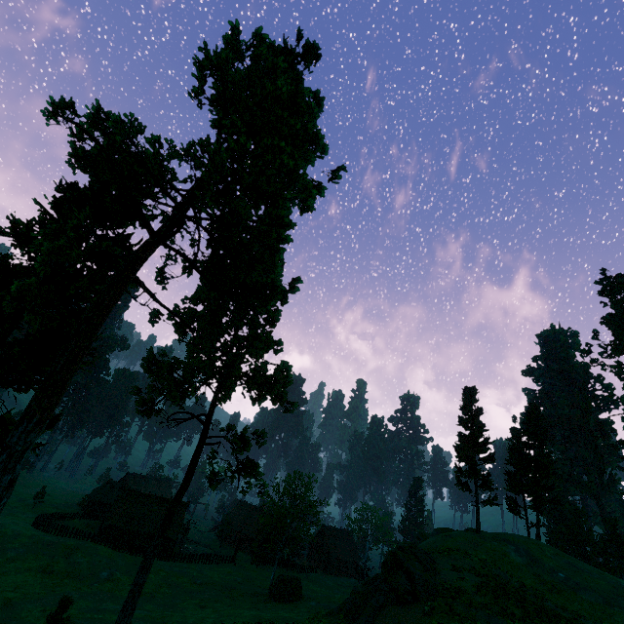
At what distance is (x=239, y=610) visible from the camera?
31938 mm

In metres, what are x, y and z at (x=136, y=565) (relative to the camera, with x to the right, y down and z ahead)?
(-22.81, 32.97, 40.66)

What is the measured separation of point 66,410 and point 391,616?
293 feet

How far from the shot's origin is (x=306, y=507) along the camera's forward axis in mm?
62562

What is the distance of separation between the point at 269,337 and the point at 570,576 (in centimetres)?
3582

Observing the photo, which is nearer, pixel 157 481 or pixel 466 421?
pixel 466 421

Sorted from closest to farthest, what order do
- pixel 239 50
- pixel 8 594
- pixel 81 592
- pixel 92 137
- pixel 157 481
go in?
1. pixel 92 137
2. pixel 239 50
3. pixel 8 594
4. pixel 81 592
5. pixel 157 481

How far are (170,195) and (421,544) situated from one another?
132 ft

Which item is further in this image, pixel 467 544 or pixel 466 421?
pixel 466 421

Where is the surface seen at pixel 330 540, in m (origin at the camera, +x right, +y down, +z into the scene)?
(3.98, 50.43, 68.81)

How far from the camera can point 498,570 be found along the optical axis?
27.6 metres

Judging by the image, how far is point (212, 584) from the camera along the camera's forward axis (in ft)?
134

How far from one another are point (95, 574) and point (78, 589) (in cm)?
353

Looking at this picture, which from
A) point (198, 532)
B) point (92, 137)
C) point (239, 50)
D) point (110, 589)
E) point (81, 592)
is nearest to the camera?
point (92, 137)

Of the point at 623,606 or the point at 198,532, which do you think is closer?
the point at 623,606

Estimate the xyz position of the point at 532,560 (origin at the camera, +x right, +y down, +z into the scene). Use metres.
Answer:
(21.25, 23.87, 30.02)

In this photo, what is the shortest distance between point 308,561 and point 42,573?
5530 centimetres

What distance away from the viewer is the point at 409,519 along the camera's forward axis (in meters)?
77.8

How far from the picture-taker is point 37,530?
4266 cm

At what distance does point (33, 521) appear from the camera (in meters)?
46.7

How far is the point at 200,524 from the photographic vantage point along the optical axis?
7906 centimetres

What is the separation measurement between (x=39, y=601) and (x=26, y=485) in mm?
56056

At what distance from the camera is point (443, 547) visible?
30.3 meters
